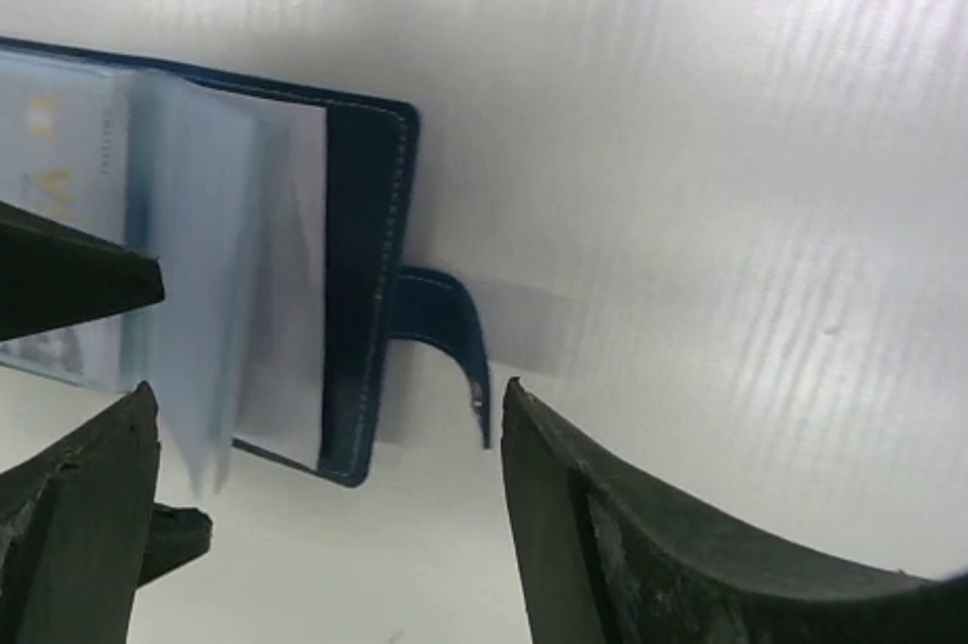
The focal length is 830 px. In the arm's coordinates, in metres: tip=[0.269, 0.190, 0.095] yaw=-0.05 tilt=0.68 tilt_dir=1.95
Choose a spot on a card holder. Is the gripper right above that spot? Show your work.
Card holder: pixel (377, 302)
Spot straight below the gripper: (428, 307)
Error right in the image ≈ -0.011 m
Error up in the image ≈ 0.003 m
Image right, in the arm's axes = (cos(yaw), sin(yaw)) = (cos(-0.05), sin(-0.05)) = (0.999, -0.050)
Image up, in the arm's axes = (-sin(yaw), cos(yaw)) = (0.050, 0.999)
Move = error right × image right + error up × image up = -0.011 × (0.999, -0.050) + 0.003 × (0.050, 0.999) = (-0.011, 0.004) m
Goal = tip + move = (0.269, 0.190) + (-0.011, 0.004) = (0.258, 0.194) m
Distance to move = √((-0.011)² + 0.004²) = 0.012 m
Lined up (within 0.02 m)? 0.012 < 0.02, so yes
